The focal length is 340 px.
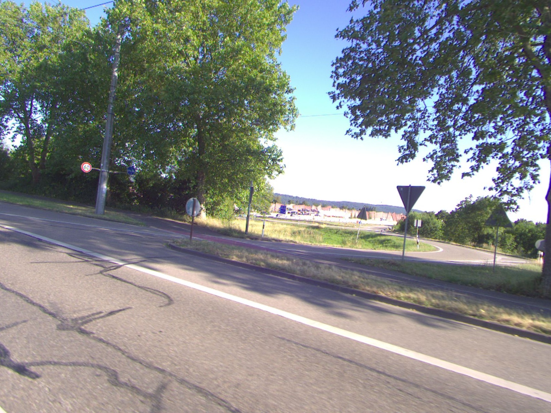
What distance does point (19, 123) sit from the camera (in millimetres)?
33802

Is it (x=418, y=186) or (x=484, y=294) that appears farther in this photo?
(x=418, y=186)

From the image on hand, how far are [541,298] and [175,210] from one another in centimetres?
2843

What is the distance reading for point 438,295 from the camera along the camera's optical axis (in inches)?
288

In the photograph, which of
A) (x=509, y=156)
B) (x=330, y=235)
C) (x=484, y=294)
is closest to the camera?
(x=484, y=294)

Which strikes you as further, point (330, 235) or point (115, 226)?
point (330, 235)

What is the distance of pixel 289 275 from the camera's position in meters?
8.12

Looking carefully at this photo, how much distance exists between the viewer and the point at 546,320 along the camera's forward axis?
597 centimetres

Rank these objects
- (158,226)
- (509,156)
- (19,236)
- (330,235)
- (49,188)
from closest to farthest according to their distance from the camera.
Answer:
(19,236), (509,156), (158,226), (49,188), (330,235)

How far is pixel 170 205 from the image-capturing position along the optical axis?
3129 centimetres

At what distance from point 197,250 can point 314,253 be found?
6687 mm

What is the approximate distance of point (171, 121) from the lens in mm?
22196

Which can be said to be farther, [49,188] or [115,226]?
[49,188]

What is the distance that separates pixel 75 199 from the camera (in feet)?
109

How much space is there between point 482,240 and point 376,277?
53.9 meters

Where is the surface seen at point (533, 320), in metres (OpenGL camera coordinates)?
(4.82, -2.04, -6.02)

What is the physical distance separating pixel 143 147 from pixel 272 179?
847 centimetres

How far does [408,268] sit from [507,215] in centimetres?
418

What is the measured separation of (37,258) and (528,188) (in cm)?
1491

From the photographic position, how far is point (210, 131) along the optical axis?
22303 mm

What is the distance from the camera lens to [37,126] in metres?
31.9

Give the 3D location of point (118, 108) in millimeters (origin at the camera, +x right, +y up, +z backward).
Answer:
(-10223, 6143, -23042)

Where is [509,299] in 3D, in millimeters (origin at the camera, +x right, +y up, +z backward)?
(6103, -2325, -8449)
